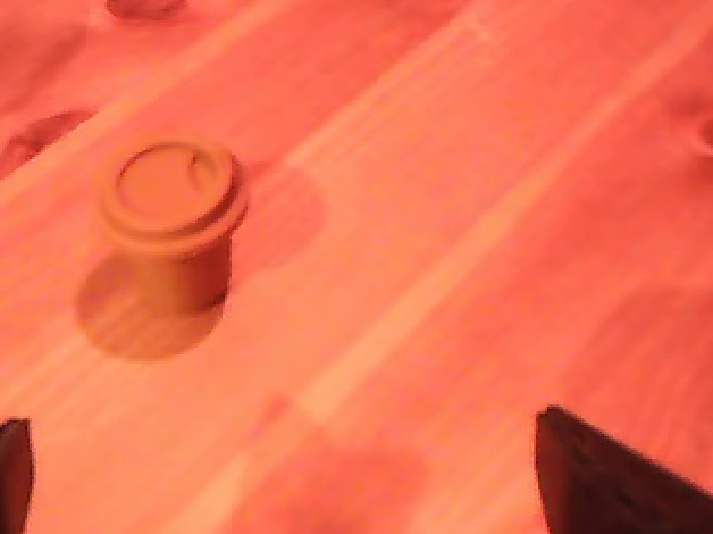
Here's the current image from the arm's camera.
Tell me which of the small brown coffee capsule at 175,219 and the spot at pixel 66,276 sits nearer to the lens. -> The small brown coffee capsule at 175,219
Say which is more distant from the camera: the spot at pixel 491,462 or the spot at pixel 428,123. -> The spot at pixel 428,123
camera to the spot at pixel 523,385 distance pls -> 204 mm
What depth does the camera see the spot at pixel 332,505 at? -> 187 mm
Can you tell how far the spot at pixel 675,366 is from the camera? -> 208 mm
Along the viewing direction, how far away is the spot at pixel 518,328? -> 213 mm
